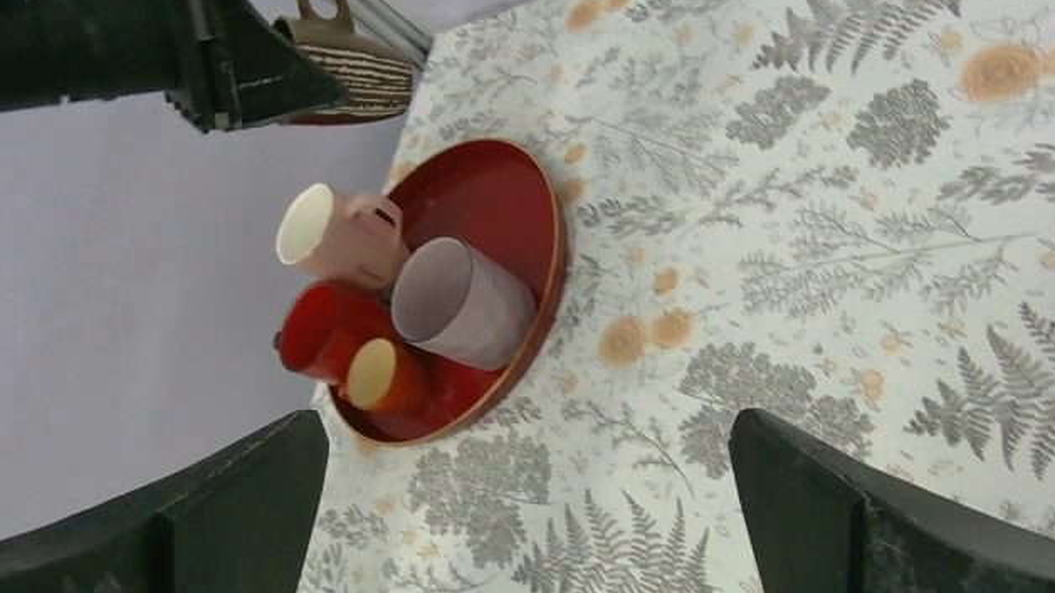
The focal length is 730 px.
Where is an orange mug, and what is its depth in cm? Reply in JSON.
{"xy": [388, 383], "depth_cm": 60.4}
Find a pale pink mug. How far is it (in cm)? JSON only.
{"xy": [338, 232], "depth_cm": 65.0}
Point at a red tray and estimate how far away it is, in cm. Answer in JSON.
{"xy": [477, 195], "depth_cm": 70.5}
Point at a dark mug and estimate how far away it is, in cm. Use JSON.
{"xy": [358, 59], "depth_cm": 46.3}
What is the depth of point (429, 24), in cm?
86.5
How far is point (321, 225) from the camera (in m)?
0.657
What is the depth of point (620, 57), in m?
0.648
